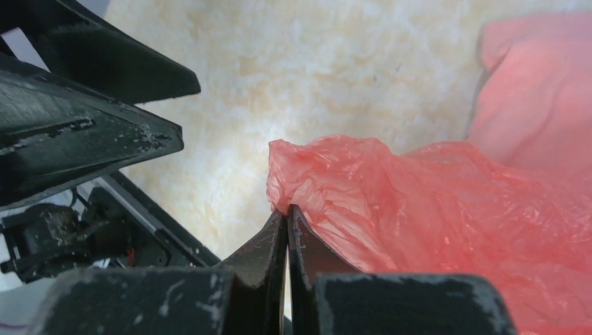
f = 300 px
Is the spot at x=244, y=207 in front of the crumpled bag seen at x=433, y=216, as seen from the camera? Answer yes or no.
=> No.
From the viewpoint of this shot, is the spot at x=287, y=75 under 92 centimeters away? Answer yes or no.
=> Yes.
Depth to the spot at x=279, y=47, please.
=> 37.8 centimeters.
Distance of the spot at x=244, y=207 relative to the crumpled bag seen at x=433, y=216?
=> 23.1 centimeters.
